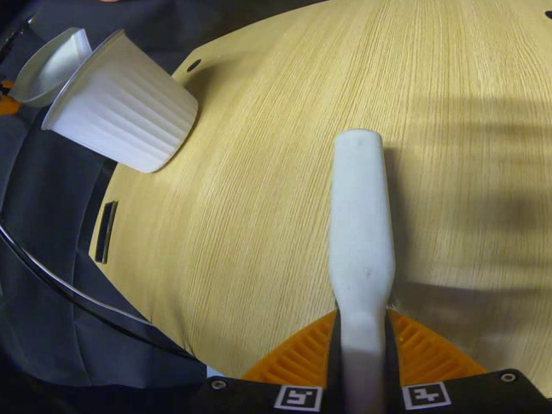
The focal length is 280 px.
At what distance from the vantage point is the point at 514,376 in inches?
1.84

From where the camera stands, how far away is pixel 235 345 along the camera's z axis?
201 millimetres

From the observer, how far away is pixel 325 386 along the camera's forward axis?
7.4 cm

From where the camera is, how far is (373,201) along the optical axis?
0.125 meters

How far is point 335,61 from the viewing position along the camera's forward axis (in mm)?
239

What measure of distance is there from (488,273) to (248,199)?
188 millimetres

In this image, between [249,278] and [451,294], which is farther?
[249,278]

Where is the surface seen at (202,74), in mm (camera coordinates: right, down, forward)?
(-133, -243, 407)

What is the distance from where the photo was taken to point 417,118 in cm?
17.2

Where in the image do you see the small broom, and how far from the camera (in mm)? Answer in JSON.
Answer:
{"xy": [360, 228], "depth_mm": 120}

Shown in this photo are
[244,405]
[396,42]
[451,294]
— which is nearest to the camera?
[244,405]

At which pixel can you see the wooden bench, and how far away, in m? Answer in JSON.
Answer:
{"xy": [487, 143], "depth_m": 0.138}

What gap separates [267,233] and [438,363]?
158mm

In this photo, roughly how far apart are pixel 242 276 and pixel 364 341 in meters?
0.133

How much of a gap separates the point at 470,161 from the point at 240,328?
0.215 m

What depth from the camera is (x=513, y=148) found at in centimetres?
12.6

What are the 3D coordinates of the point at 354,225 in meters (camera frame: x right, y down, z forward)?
(0.035, 0.009, 0.122)

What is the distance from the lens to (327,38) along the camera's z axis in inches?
10.35

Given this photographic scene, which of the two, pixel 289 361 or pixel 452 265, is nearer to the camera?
pixel 289 361
